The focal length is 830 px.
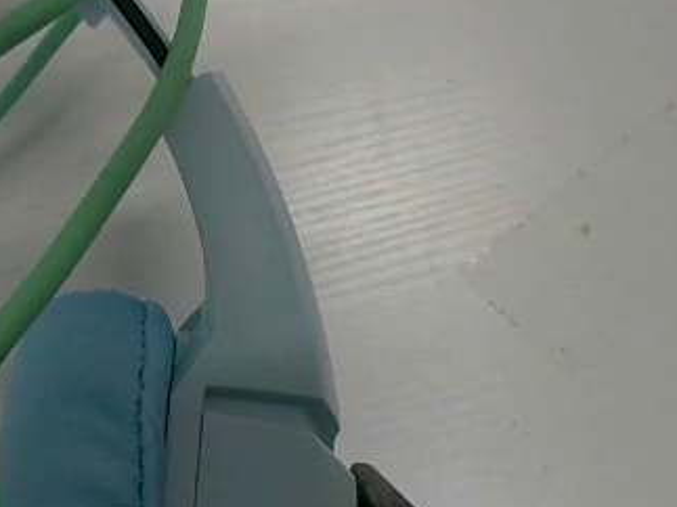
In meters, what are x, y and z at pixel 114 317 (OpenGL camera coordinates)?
(-0.026, -0.007, -0.094)

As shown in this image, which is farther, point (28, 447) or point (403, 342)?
point (403, 342)

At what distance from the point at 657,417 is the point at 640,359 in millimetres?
18

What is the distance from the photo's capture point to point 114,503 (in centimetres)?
8.0

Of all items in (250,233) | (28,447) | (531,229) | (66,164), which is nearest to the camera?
(28,447)

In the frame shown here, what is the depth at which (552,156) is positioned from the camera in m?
0.23

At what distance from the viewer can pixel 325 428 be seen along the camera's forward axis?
100 mm

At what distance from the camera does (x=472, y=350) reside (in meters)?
0.23

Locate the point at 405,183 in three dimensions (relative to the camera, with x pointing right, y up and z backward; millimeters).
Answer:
(17, 18, -220)

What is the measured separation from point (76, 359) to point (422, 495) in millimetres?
158

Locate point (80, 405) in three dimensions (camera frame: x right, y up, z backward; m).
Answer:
(-0.028, -0.016, -0.086)

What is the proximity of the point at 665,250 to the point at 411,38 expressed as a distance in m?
0.09

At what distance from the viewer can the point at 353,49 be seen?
216mm

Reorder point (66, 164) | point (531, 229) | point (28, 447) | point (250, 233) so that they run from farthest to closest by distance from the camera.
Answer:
point (531, 229) > point (66, 164) > point (250, 233) > point (28, 447)

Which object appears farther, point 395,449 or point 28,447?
point 395,449

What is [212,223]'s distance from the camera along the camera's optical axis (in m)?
0.11

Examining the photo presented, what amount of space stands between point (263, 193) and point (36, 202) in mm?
116

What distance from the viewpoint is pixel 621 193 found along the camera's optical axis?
23.0 centimetres

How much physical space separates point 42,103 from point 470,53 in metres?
0.11

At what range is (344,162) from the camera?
217 mm

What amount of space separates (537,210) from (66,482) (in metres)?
0.17

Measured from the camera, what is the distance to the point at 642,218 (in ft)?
0.76
